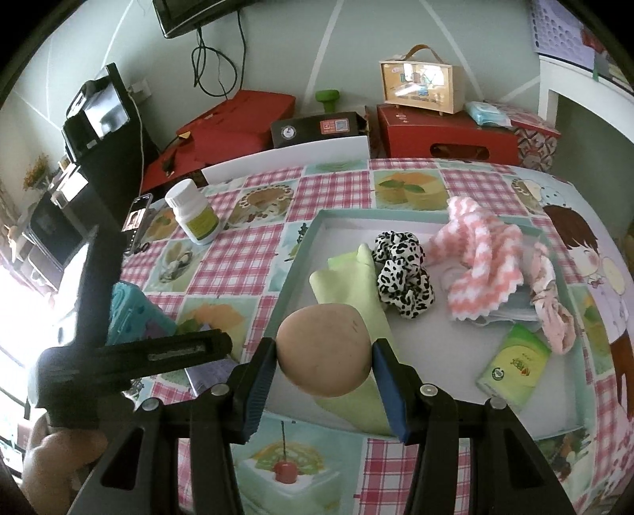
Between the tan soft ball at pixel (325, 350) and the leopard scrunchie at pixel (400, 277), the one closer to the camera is the tan soft ball.
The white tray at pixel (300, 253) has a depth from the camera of 10 in.
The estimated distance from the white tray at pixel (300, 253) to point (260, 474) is 9 in.
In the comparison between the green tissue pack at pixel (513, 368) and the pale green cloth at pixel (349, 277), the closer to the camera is the green tissue pack.
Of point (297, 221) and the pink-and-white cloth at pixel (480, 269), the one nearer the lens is the pink-and-white cloth at pixel (480, 269).
